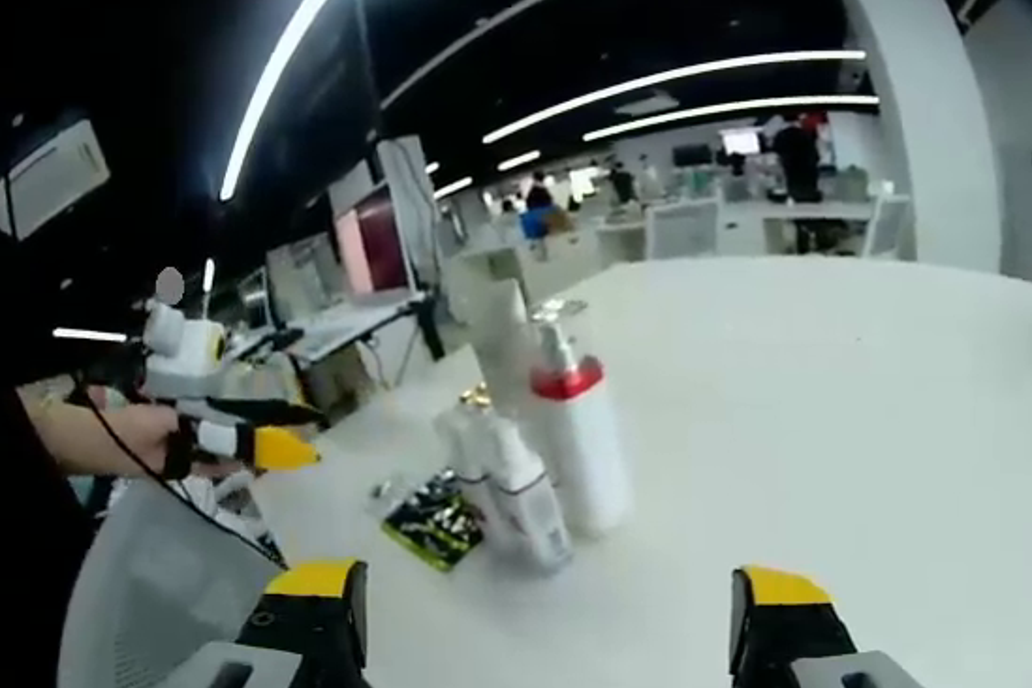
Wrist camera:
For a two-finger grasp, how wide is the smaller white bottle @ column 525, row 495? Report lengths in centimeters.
Roughly 3.3 cm.

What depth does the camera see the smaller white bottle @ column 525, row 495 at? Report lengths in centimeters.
Close to 21.9 cm.

